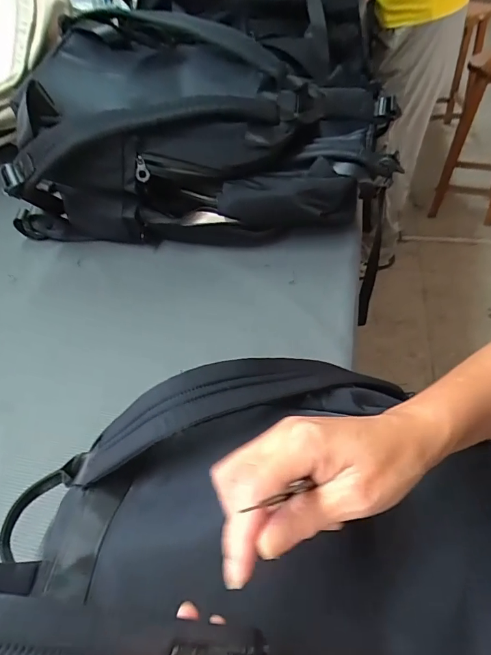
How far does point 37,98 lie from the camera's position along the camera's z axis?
0.576 metres

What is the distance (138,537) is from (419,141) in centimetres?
157.5

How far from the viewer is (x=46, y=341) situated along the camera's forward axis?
508 millimetres

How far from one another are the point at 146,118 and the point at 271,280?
25.9 cm

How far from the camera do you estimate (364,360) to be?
1.532m

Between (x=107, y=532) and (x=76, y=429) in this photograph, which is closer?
(x=107, y=532)

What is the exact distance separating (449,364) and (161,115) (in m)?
1.340

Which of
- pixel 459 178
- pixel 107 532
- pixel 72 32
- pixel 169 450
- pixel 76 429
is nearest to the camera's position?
pixel 107 532

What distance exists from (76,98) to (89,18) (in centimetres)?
20.0

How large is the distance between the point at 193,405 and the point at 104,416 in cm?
22.8

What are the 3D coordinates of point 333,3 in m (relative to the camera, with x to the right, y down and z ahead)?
(0.146, -0.536, 0.739)

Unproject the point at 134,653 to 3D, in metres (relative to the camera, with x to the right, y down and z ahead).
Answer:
(-0.050, 0.147, 0.184)

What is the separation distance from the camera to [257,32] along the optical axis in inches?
35.10

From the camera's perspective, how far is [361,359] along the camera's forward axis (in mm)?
1541

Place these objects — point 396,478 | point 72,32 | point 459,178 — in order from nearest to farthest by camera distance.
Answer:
point 396,478 → point 72,32 → point 459,178

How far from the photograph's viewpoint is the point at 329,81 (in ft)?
2.433

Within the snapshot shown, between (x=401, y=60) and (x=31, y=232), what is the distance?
1111 mm

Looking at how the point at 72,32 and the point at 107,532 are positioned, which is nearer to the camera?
the point at 107,532

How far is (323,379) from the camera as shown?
38.1 centimetres

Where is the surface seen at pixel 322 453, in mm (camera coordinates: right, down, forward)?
(37, 61, 201)

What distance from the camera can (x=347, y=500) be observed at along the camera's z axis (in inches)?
7.75

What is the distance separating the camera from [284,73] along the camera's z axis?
2.307 ft

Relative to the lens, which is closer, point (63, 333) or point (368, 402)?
point (368, 402)
